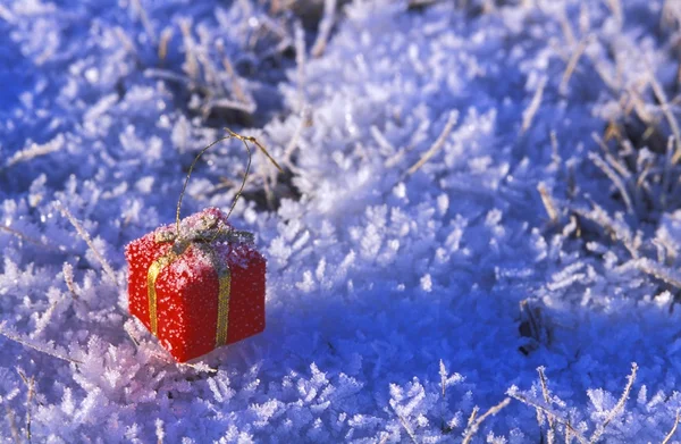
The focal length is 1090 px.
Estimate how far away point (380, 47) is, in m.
0.334
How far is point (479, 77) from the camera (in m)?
0.327
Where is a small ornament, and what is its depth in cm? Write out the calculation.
Location: (198, 278)
Edges: (182, 360), (229, 131)
Size in pixels = sqrt((229 - 182)^2 + (360 - 131)^2) = 234 px
True size ≈ 5.0 cm
Depth = focal length * true size / size in pixels = 1090 * 5.0 / 234 = 23.3 cm
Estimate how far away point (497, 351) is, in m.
0.258
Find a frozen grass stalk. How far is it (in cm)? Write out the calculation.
Location: (436, 143)
Edges: (410, 175), (457, 111)
Size in pixels = sqrt((457 - 410)^2 + (175 - 111)^2) = 79 px
True size ≈ 2.1 cm
Depth = focal length * true size / size in pixels = 1090 * 2.1 / 79 = 29.0 cm
